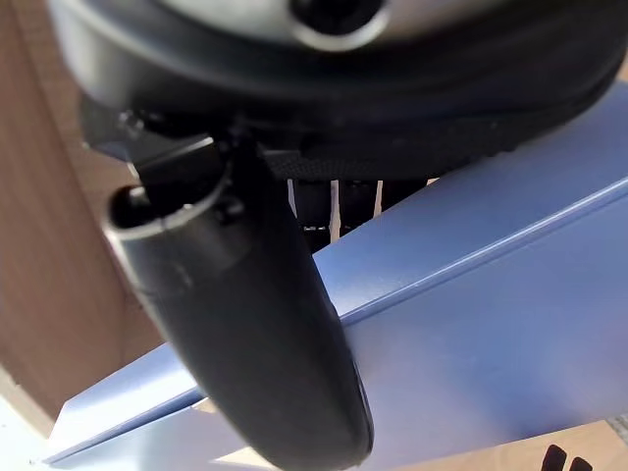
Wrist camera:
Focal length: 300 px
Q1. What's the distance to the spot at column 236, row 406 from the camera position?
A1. 0.073 m

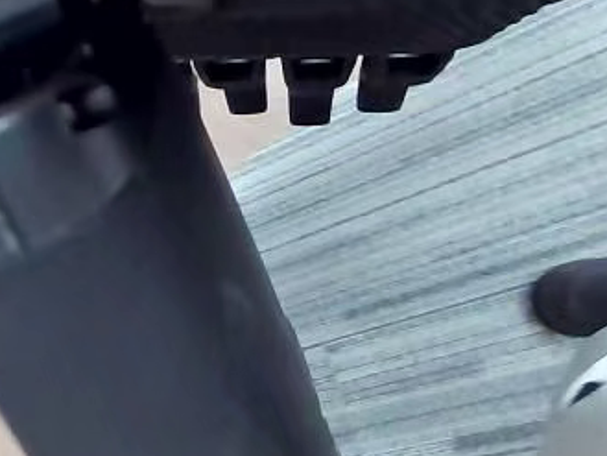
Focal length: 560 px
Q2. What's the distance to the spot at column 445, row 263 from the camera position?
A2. 0.606 m

